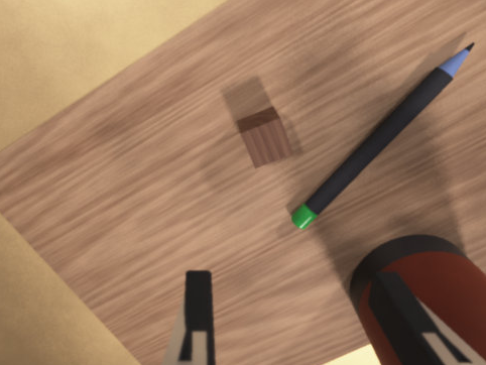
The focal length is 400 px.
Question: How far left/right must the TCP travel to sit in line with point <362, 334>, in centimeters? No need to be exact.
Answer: right 8 cm

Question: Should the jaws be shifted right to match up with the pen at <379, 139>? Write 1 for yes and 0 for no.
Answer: 1

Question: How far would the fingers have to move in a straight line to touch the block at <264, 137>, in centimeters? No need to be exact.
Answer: around 9 cm

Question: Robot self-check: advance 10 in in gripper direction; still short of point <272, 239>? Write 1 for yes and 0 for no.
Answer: 0

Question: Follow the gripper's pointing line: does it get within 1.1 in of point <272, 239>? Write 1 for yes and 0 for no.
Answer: 0

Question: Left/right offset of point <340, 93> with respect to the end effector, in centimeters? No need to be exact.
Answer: right 4 cm

